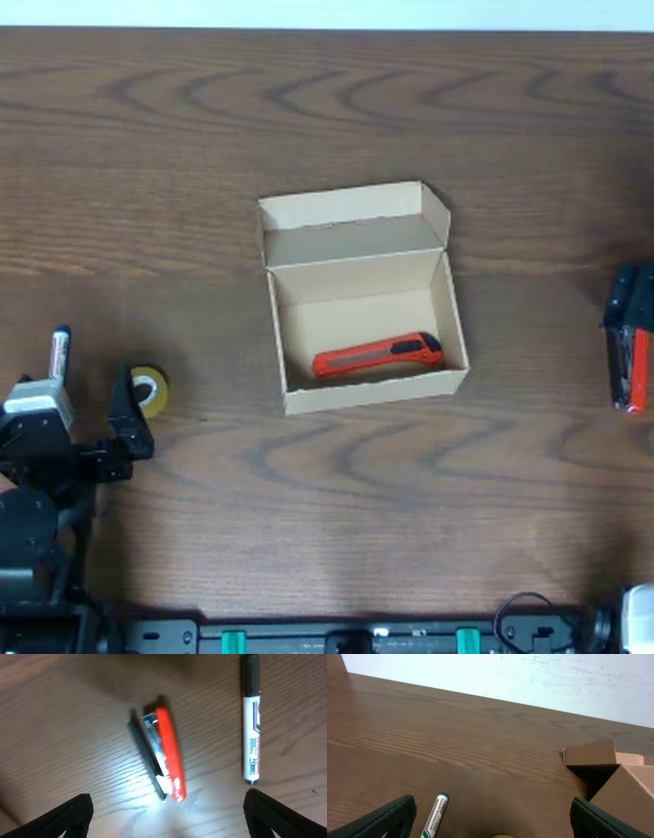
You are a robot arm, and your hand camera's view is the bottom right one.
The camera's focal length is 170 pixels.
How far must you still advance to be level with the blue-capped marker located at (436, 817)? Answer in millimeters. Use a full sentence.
The forward offset of the blue-capped marker located at (436, 817) from the gripper's fingertips along the tool axis is 82 mm.

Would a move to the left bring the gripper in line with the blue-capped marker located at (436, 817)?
yes

